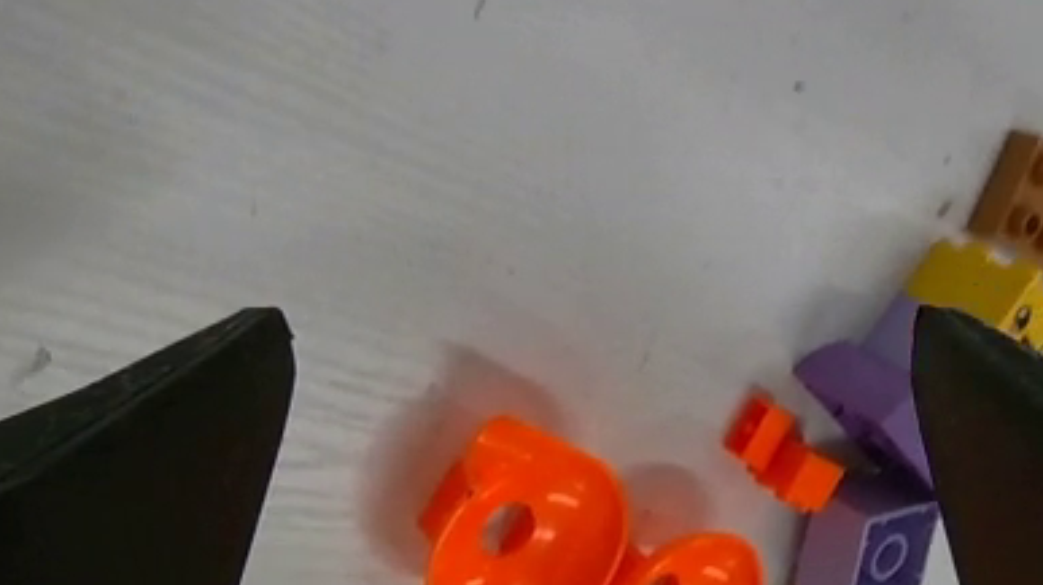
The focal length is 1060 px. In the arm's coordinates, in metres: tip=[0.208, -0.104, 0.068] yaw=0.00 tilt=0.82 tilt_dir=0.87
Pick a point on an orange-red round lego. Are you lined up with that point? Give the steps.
Orange-red round lego: pixel (524, 524)
Where the gripper would land if lowered vertically: (413, 221)
Error right in the image ≈ 0.019 m
Error up in the image ≈ -0.071 m
Image right, in the arm's axes = (cos(yaw), sin(yaw)) = (cos(0.00), sin(0.00)) = (1.000, 0.000)
Image up, in the arm's axes = (-sin(yaw), cos(yaw)) = (0.000, 1.000)
Move = error right × image right + error up × image up = 0.019 × (1.000, 0.000) + (-0.071) × (0.000, 1.000) = (0.019, -0.071) m
New position = tip + move = (0.208, -0.104) + (0.019, -0.071) = (0.227, -0.175) m
Length of the move = √(0.019² + (-0.071)²) = 0.073 m
Lined up (within 0.02 m)? 0.073 ≥ 0.02, so no
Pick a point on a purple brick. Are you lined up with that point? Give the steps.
Purple brick: pixel (871, 537)
Where the gripper would land if lowered vertically: (413, 221)
Error right in the image ≈ 0.115 m
Error up in the image ≈ -0.104 m
Image right, in the arm's axes = (cos(yaw), sin(yaw)) = (cos(0.00), sin(0.00)) = (1.000, 0.000)
Image up, in the arm's axes = (-sin(yaw), cos(yaw)) = (0.000, 1.000)
Move = error right × image right + error up × image up = 0.115 × (1.000, 0.000) + (-0.104) × (0.000, 1.000) = (0.115, -0.104) m
New position = tip + move = (0.208, -0.104) + (0.115, -0.104) = (0.323, -0.208) m
Length of the move = √(0.115² + (-0.104)²) = 0.155 m
Lined up (within 0.02 m)? 0.155 ≥ 0.02, so no
